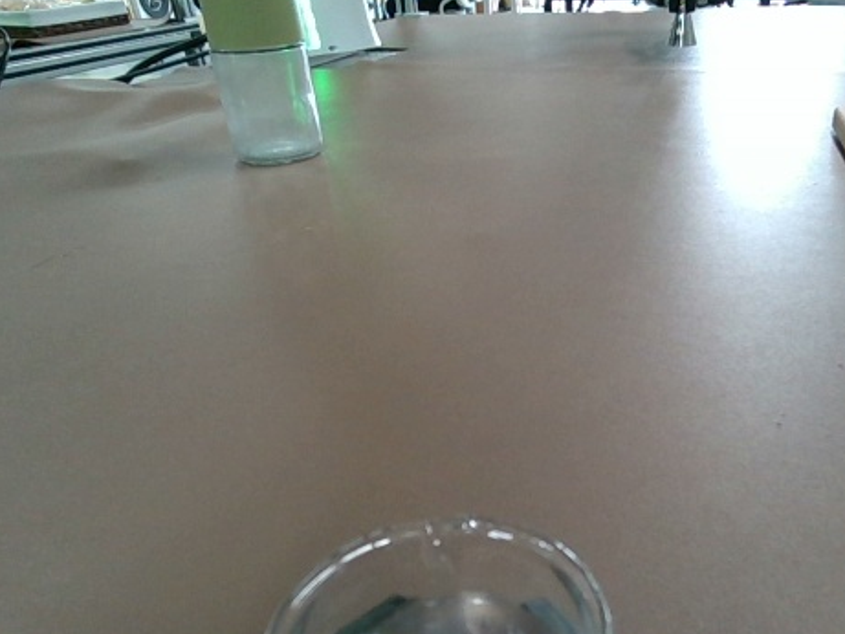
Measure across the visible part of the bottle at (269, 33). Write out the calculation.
Actual size ≈ 6.6 cm
Opposite edges: (211, 45), (301, 27)
Apparent size = √((301 − 211)² + (45 − 27)²) = 92 px
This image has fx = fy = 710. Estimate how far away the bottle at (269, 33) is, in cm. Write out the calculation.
Depth = focal length × actual size / apparent size = 710 × 6.6 / 92 = 50.9 cm
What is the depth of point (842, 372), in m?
0.267
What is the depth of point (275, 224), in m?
0.437
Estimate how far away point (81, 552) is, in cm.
19.9
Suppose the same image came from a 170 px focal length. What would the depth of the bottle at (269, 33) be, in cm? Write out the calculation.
Depth = focal length × actual size / apparent size = 170 × 6.6 / 92 = 12.2 cm
